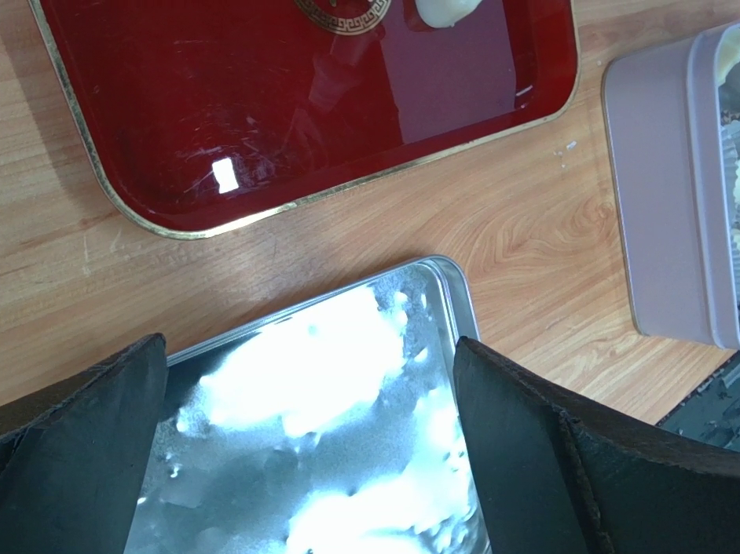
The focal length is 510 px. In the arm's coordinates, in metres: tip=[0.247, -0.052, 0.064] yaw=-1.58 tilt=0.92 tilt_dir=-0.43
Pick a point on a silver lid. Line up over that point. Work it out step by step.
Silver lid: at (334, 447)
Going straight down, the gripper lands at: (245, 328)
Offset right in the picture ≈ 0.044 m
Offset up in the picture ≈ -0.057 m
Picture right, in the arm's axes = (cos(yaw), sin(yaw)) = (cos(-1.58), sin(-1.58)) = (-0.009, -1.000)
Picture up, in the arm's axes = (-sin(yaw), cos(yaw)) = (1.000, -0.009)
Move = offset right × picture right + offset up × picture up = 0.044 × (-0.009, -1.000) + (-0.057) × (1.000, -0.009) = (-0.057, -0.043) m
Goal = tip + move = (0.247, -0.052) + (-0.057, -0.043) = (0.190, -0.095) m
Distance to move = √((-0.057)² + (-0.043)²) = 0.071 m
Already lined up (within 0.02 m)? 0.071 ≥ 0.02, so no
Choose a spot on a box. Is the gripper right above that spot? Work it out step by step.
Box: at (670, 200)
Going straight down, the gripper lands at: (245, 328)
Offset right in the picture ≈ 0.245 m
Offset up in the picture ≈ 0.060 m
Picture right, in the arm's axes = (cos(yaw), sin(yaw)) = (cos(-1.58), sin(-1.58)) = (-0.009, -1.000)
Picture up, in the arm's axes = (-sin(yaw), cos(yaw)) = (1.000, -0.009)
Move = offset right × picture right + offset up × picture up = 0.245 × (-0.009, -1.000) + 0.060 × (1.000, -0.009) = (0.058, -0.246) m
Goal = tip + move = (0.247, -0.052) + (0.058, -0.246) = (0.305, -0.298) m
Distance to move = √(0.058² + (-0.246)²) = 0.253 m
Lined up (within 0.02 m)? 0.253 ≥ 0.02, so no
